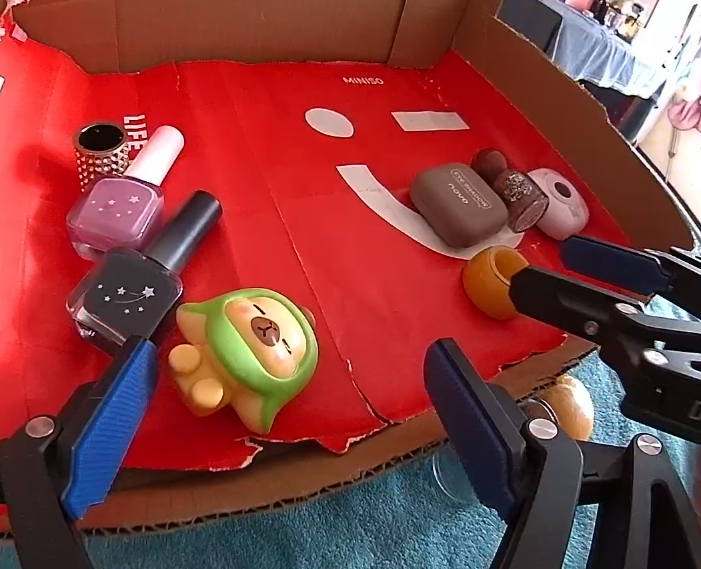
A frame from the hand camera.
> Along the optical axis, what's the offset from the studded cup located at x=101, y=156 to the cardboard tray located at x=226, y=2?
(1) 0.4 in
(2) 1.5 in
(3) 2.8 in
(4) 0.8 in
3
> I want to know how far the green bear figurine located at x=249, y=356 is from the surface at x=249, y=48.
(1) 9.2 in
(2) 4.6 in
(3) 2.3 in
1
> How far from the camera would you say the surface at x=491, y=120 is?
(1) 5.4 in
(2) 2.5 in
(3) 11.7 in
3
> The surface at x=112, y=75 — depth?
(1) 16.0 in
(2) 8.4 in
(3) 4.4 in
2
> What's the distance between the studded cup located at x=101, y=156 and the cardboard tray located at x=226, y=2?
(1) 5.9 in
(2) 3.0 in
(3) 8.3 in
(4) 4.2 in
1
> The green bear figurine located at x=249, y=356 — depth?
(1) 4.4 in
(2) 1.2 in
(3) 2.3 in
1
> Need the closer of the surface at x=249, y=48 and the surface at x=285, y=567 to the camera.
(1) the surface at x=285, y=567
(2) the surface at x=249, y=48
1
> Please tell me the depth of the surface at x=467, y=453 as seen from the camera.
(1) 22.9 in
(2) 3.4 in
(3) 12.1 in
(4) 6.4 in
2
